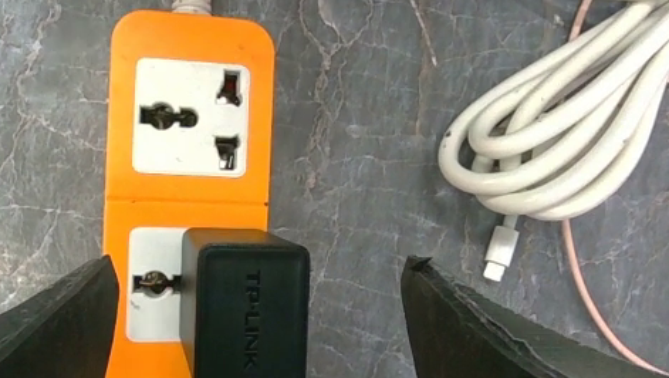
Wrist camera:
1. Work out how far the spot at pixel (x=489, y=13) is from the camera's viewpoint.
24.5 centimetres
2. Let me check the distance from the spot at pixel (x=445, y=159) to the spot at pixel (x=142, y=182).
10.4 centimetres
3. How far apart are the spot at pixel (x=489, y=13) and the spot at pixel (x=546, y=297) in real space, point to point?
11.3 centimetres
